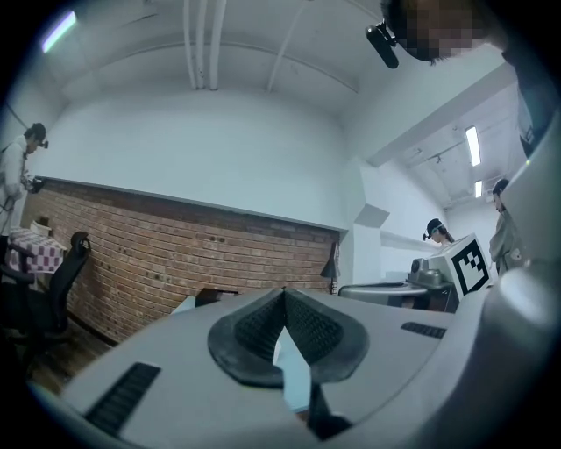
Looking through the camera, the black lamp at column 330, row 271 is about eighty-five centimetres away.
